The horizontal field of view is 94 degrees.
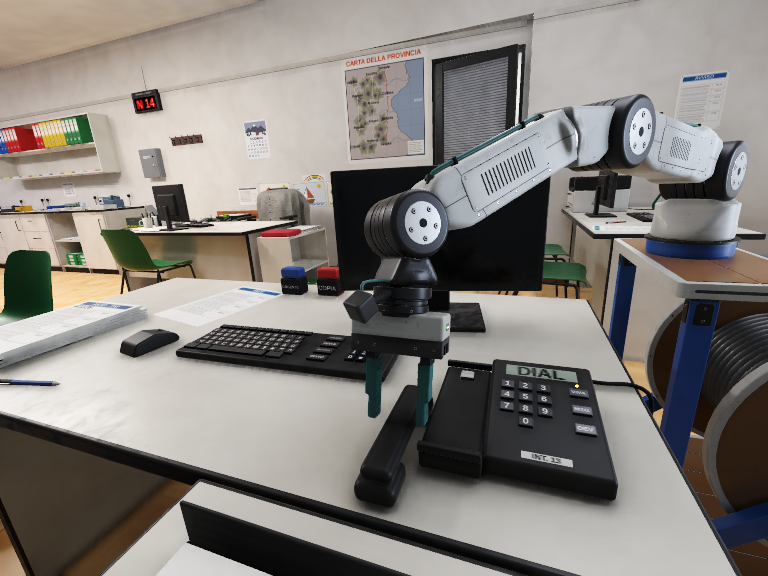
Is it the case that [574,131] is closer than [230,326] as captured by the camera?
Yes

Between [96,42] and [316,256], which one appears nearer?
[316,256]

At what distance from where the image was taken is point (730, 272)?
2.319ft

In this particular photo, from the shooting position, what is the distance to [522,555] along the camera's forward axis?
0.312 meters

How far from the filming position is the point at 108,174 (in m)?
5.210

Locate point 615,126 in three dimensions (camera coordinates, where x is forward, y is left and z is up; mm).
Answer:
(542, -350, 244)

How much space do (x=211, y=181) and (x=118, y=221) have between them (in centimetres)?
142.4

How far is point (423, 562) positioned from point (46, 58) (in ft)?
24.512

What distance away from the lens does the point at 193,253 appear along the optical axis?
3164mm

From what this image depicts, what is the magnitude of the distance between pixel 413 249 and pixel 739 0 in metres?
3.833

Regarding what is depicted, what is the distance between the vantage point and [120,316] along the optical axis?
2.975ft

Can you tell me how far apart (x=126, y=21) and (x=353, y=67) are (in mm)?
2746

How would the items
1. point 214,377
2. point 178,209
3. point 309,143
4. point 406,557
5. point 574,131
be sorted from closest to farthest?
point 406,557
point 574,131
point 214,377
point 178,209
point 309,143

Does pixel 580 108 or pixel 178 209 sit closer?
pixel 580 108

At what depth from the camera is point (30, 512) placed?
3.165ft

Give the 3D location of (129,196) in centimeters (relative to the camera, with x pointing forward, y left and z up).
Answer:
(516.0, 366.4, 131.7)

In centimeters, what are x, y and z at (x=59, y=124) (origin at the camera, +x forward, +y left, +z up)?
(484.9, 439.0, 221.2)

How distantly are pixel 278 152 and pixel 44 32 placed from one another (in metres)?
3.101

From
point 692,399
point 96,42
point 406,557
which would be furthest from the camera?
point 96,42

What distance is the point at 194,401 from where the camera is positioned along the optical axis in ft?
1.860

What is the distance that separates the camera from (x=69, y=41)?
4.492 meters

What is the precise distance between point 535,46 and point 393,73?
1.292 m

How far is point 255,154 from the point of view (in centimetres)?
430.3
